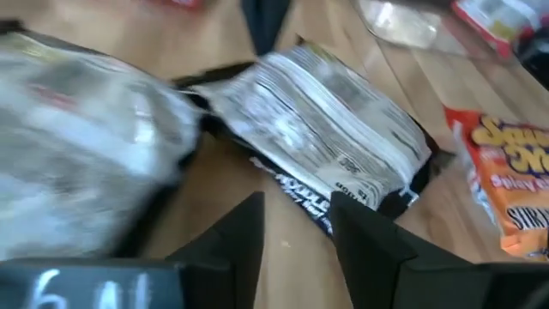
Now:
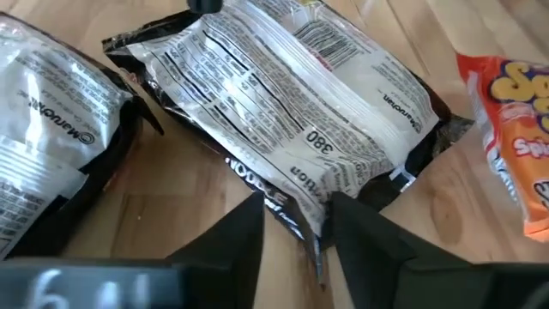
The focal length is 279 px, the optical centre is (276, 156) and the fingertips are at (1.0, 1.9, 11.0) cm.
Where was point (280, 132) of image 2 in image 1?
[321, 158]
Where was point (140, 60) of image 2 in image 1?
[206, 98]
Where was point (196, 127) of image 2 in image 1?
[255, 151]
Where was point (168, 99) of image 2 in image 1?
[230, 130]
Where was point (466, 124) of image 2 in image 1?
[450, 156]
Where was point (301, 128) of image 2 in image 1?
[335, 155]
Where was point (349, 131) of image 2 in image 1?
[371, 158]
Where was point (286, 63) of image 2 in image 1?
[319, 105]
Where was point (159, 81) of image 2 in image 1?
[223, 116]
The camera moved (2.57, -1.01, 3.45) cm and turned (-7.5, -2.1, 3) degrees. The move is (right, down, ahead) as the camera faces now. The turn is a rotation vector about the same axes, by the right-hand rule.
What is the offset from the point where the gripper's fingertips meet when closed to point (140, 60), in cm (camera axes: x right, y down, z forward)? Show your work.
Match in image 1: (206, 98)
Lens distortion: small
Corrected for the turn = (206, 98) rotated by (7.5, 2.1, -3) degrees = (211, 63)
Shift in x = 211 − 140 = 71 px
Pixels from centre = 211 − 276 = -65 px
Depth = (focal length × move right − pixels from centre × move ahead) / shift = (279 × 2.57 − (-65) × 3.45) / 71 = (717.03 − (-224.25)) / 71 = 941.28 / 71 = 13.3 cm
Right of the camera = (x − centre x) × depth / focal length = (140 − 276) × 13.3 / 279 = -6.5 cm
Down from the camera = (y − centre y) × depth / focal length = (60 − 156) × 13.3 / 279 = -4.6 cm
Offset = (right, down, depth) − fingertips = (-6.5, -4.6, 13.3) − (1.0, 1.9, 11.0) = (-7.5, -6.5, 2.3) cm
Between the fingers? no
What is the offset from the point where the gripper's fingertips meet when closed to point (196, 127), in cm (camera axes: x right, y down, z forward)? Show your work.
Match in image 1: (255, 151)
Lens distortion: small
Corrected for the turn = (255, 151) rotated by (7.5, 2.1, -3) degrees = (264, 115)
Shift in x = 264 − 196 = 68 px
Pixels from centre = 264 − 276 = -12 px
Depth = (focal length × move right − pixels from centre × move ahead) / shift = (279 × 2.57 − (-12) × 3.45) / 68 = (717.03 − (-41.4)) / 68 = 758.43 / 68 = 11.2 cm
Right of the camera = (x − centre x) × depth / focal length = (196 − 276) × 11.2 / 279 = -3.2 cm
Down from the camera = (y − centre y) × depth / focal length = (127 − 156) × 11.2 / 279 = -1.2 cm
Offset = (right, down, depth) − fingertips = (-3.2, -1.2, 11.2) − (1.0, 1.9, 11.0) = (-4.2, -3.1, 0.2) cm
Between the fingers? no
